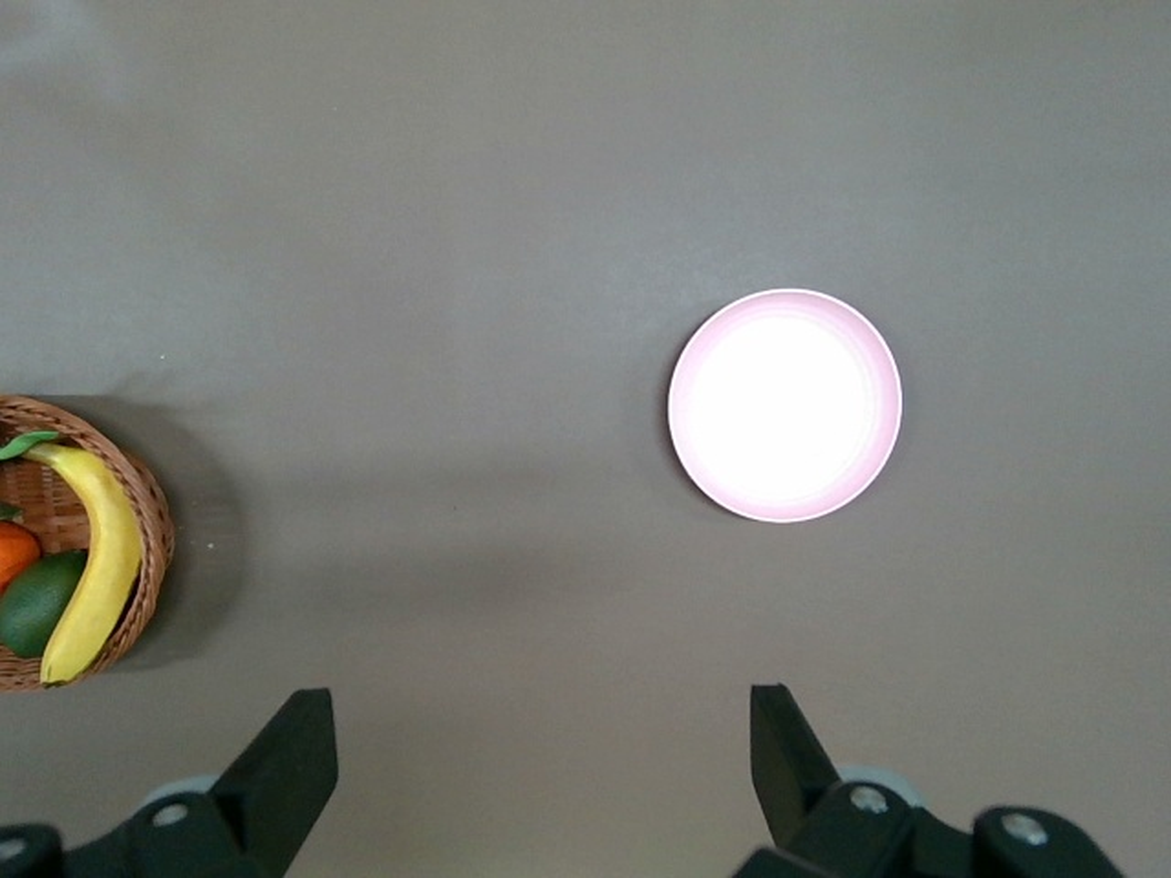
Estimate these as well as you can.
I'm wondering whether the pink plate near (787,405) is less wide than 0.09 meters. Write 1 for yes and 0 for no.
0
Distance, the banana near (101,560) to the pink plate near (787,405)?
Around 57.8 centimeters.
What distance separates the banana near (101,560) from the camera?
Around 56.6 centimeters.
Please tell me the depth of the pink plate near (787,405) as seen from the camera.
Around 60.3 centimeters.
